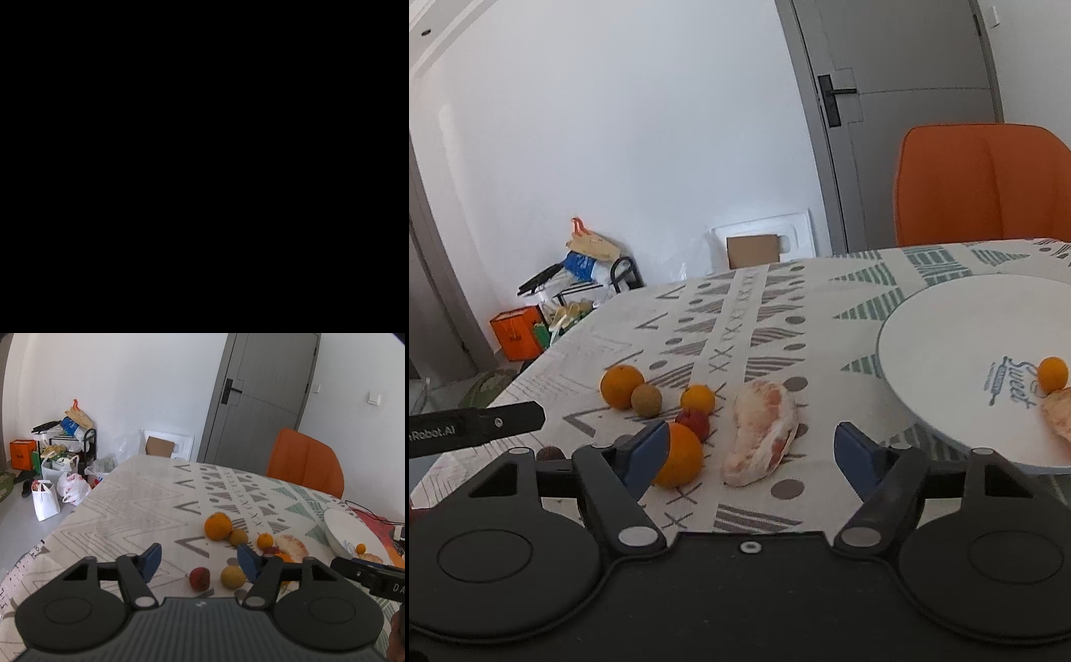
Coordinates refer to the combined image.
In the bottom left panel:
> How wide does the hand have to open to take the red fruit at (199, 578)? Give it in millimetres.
Approximately 22 millimetres.
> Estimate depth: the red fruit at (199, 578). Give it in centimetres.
Approximately 17.4 centimetres.
